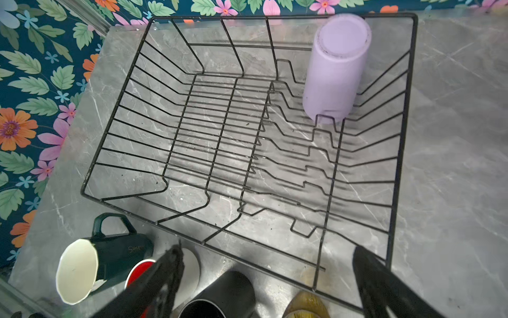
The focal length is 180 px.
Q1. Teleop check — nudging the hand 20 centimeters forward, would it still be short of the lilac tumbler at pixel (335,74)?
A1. no

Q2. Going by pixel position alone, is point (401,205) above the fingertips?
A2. Yes.

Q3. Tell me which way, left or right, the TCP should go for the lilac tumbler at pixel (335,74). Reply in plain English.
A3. In this image, the lilac tumbler at pixel (335,74) sits on the gripper's right.

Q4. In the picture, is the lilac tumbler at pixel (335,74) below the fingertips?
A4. No.

